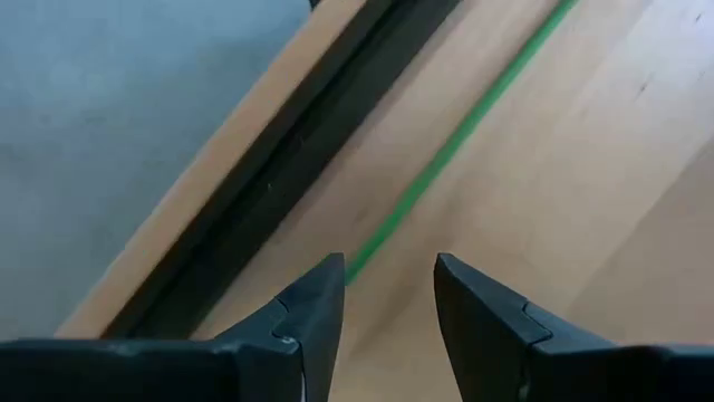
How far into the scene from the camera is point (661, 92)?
116mm

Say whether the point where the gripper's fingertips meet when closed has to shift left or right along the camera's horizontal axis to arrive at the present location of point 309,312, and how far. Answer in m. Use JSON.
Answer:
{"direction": "left", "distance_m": 0.020}

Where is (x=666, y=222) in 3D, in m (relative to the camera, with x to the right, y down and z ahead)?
(0.101, 0.006, 0.118)

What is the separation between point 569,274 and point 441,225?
1.80 inches

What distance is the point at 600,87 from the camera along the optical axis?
0.12 meters

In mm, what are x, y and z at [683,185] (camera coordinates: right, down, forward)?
(106, -6, 117)

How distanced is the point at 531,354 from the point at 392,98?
0.278ft

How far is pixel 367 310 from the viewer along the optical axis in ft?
0.39

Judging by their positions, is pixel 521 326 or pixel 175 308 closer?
pixel 521 326

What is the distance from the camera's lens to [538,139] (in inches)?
4.61

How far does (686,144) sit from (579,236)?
0.05 m

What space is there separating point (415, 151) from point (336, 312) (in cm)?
5.9

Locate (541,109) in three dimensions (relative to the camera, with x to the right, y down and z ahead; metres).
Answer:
(0.059, -0.031, 0.117)

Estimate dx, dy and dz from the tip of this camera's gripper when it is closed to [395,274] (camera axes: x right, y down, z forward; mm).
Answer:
(1, 4, 10)

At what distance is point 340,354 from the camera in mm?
121

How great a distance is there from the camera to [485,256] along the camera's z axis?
0.390 ft

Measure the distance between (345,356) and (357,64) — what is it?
96mm

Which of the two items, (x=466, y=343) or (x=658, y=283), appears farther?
(x=658, y=283)

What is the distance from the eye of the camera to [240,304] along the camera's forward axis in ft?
0.39

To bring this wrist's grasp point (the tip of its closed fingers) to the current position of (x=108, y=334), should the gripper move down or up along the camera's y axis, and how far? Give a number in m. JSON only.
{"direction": "down", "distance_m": 0.022}

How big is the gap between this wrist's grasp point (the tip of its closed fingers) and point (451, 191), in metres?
0.03

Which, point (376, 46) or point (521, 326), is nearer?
point (521, 326)

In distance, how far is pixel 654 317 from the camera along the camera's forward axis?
0.391ft

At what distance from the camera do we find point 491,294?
77mm

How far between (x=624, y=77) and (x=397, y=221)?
0.09 metres
